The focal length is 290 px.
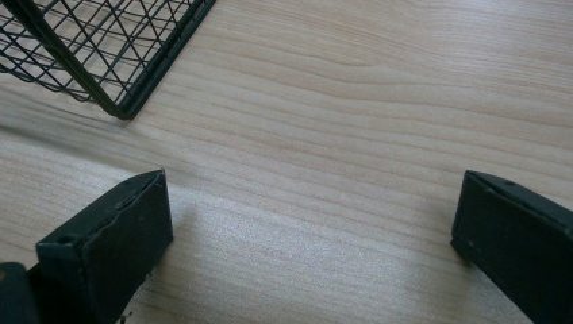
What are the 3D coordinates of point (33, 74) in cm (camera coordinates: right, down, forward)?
(-11.1, -3.8, 12.8)

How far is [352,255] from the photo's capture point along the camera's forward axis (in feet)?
0.305

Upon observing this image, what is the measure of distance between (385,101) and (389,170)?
0.103 ft

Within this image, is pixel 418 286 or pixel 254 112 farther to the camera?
pixel 254 112

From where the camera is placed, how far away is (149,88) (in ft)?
0.399

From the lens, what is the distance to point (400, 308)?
86 mm

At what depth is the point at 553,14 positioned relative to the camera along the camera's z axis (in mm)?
144

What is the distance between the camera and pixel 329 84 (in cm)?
12.5

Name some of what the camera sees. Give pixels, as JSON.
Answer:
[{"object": "basket", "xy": [102, 81]}]

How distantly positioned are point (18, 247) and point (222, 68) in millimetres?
97

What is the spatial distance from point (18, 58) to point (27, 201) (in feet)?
0.223

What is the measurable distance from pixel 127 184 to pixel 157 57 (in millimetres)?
77

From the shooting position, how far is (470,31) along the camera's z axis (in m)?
0.139

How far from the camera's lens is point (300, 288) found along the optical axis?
0.291 ft

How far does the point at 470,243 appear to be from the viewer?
77 millimetres

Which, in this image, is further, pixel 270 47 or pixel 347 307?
pixel 270 47

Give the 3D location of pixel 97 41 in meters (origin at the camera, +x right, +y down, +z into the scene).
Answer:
(-0.088, -0.056, 0.136)

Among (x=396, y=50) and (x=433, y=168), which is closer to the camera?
(x=433, y=168)
